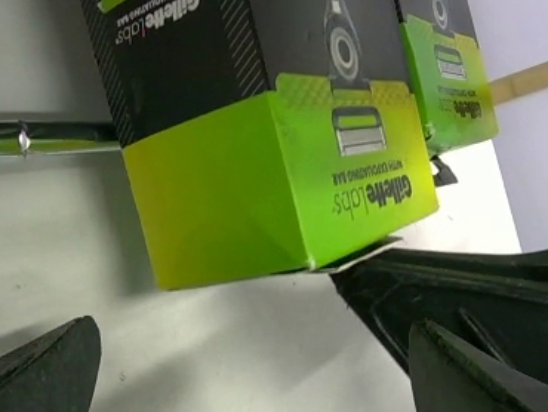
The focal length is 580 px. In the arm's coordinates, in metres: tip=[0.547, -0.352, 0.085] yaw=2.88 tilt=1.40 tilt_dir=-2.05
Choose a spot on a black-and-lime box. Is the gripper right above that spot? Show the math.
Black-and-lime box: pixel (243, 25)
Spot straight below the gripper: (110, 363)
Gap right in the image: about -0.032 m (measured parallel to the ground, though from here the point appears right of the landing spot)
Gap up in the image: about 0.063 m
Image right, in the arm's axes = (cos(yaw), sin(yaw)) = (cos(2.88), sin(2.88)) = (-0.966, 0.259)
Image up, in the arm's axes = (-sin(yaw), cos(yaw)) = (-0.259, -0.966)
Move = gap right * image right + gap up * image up = -0.032 * (-0.966, 0.259) + 0.063 * (-0.259, -0.966) = (0.015, -0.069) m
Target = tip + move = (0.547, -0.352) + (0.015, -0.069) = (0.562, -0.421) m
Distance to move = sqrt(0.015^2 + (-0.069)^2) = 0.071 m
Lined up (within 0.02 m)? 0.071 >= 0.02, so no
